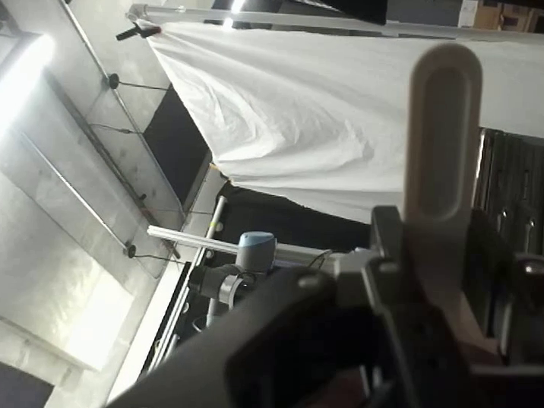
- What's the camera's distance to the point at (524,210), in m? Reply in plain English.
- That's 1.43 m.
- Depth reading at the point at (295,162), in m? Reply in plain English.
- The depth is 2.68 m.
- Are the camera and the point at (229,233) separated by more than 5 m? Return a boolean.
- false
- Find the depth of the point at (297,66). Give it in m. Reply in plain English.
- Somewhere near 2.10 m.
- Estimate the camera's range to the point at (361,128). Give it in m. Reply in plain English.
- It's 2.25 m away.
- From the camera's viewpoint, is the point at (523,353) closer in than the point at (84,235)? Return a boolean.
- true
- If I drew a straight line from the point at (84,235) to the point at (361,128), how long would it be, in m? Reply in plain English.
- Straight line: 3.39 m.
